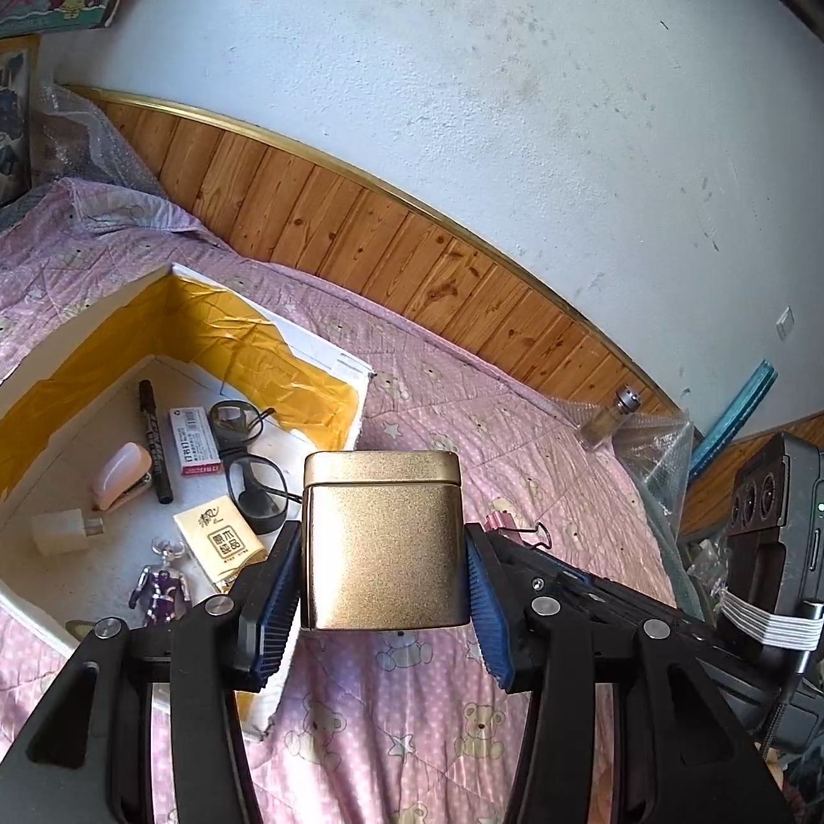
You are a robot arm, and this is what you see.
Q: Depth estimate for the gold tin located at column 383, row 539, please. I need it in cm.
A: It's about 10 centimetres away.
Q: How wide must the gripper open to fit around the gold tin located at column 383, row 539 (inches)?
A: roughly 2 inches
